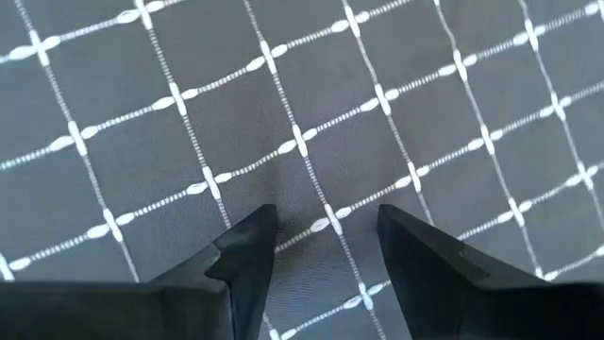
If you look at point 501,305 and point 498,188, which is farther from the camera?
point 498,188

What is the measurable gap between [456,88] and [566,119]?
0.163ft

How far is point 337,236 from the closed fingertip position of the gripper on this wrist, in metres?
0.006

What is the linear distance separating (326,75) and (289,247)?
6.3 centimetres

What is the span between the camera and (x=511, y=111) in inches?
4.69

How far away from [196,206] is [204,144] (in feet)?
0.070

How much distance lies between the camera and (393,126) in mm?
113

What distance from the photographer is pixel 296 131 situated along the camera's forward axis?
0.354 ft

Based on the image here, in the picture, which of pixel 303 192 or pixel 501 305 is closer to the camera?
pixel 501 305

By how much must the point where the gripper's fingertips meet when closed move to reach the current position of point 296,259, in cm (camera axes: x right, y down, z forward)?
(-1.2, 1.3, 0.0)

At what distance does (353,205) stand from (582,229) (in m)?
0.097

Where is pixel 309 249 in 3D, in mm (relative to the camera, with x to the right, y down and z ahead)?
(3, 28, 110)

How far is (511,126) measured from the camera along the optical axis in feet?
0.391

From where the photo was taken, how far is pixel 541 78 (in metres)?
0.121

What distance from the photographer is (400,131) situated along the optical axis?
0.372ft

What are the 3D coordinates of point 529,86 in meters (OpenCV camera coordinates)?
(0.091, -0.033, 0.120)

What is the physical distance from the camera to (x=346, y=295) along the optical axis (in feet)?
0.367

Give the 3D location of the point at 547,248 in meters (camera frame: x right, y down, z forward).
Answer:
(0.100, 0.031, 0.122)

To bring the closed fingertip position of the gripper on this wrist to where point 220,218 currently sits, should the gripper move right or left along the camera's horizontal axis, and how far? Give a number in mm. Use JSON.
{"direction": "left", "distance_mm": 38}

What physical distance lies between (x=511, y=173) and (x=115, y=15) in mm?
154

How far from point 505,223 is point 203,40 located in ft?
0.432

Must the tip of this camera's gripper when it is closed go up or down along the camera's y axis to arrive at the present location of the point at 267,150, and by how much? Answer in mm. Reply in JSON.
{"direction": "up", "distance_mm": 26}

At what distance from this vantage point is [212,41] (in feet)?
0.336

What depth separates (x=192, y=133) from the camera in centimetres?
10.3
